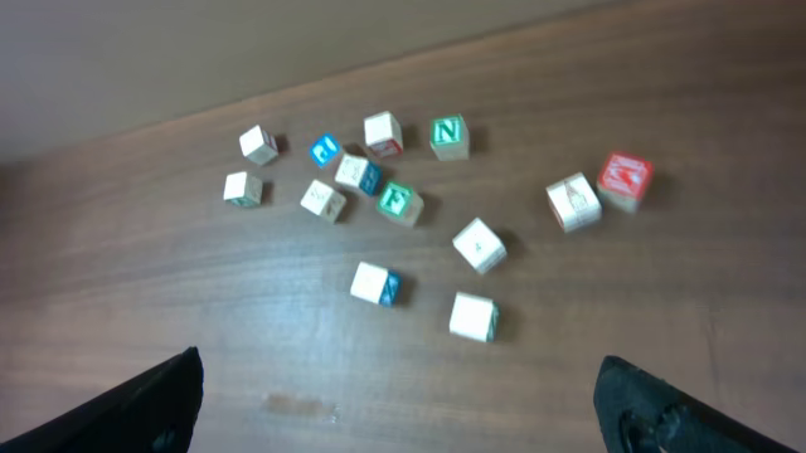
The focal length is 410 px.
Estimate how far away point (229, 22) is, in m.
0.432
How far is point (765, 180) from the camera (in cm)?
29.9
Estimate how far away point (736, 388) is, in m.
0.270
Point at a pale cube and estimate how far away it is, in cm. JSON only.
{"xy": [572, 196], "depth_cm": 32.0}
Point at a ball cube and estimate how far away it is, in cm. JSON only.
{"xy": [258, 144], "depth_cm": 47.6}
